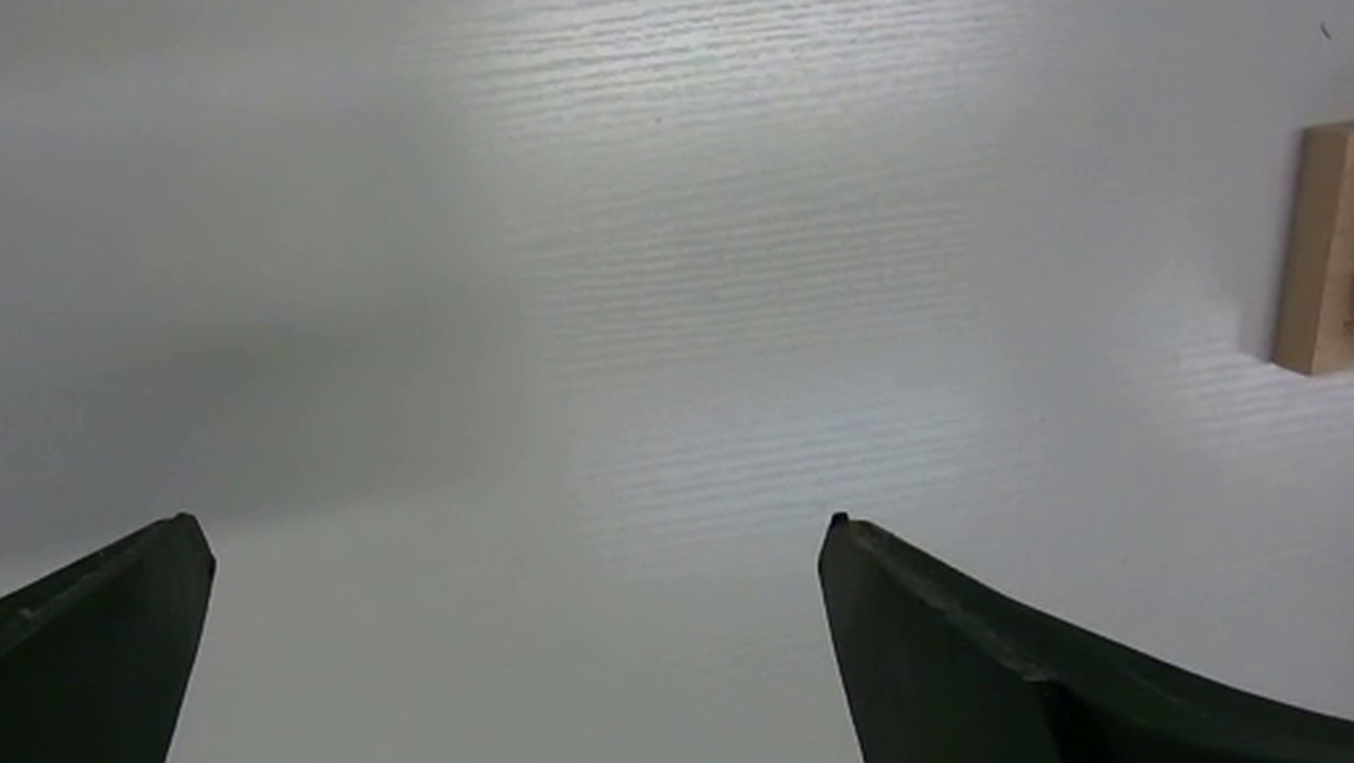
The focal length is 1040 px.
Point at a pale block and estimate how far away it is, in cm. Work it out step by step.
Location: (1339, 252)
Edges: (1322, 374), (1348, 125)
Size in the image = sqrt((1348 - 1322)^2 + (374 - 125)^2) = 250 px
Real size ≈ 7.5 cm
Depth = focal length * real size / size in the image = 1040 * 7.5 / 250 = 31.2 cm
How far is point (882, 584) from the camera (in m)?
0.120
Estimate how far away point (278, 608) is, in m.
0.290
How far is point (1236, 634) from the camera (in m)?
0.369
